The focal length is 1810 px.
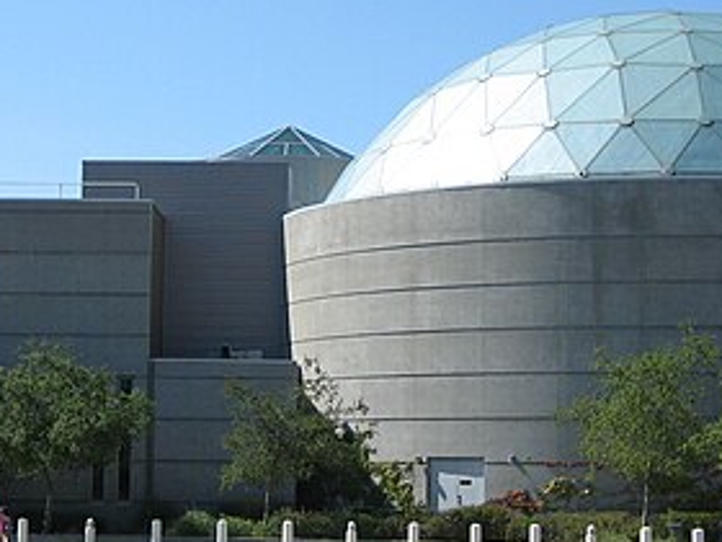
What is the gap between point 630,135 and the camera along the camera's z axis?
5046cm

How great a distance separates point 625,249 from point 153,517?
1474 cm

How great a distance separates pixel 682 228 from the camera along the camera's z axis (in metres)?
49.1

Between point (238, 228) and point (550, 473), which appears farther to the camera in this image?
point (238, 228)

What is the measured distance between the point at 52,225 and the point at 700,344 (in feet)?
59.7

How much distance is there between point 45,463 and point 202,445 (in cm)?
645

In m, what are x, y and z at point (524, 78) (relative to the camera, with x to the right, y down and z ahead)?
(4.88, -5.73, 54.14)

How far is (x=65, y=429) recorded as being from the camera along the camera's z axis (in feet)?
146

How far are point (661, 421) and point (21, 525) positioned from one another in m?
15.5

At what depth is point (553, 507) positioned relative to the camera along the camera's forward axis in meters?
47.5

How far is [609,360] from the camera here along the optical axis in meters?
48.5

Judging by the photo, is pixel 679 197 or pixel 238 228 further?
pixel 238 228

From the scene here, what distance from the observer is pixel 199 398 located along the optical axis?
50.9 m

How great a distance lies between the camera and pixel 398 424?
50.7m

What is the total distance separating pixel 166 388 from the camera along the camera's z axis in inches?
2003

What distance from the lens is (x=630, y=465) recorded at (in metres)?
42.9

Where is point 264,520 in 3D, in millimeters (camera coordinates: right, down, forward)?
(-2512, 6464, 46793)

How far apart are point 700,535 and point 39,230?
22.1 meters

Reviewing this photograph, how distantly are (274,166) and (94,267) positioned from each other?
10415mm

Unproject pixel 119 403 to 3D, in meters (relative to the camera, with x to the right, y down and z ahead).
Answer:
(-6.20, 3.41, 46.22)

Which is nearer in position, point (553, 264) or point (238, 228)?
point (553, 264)
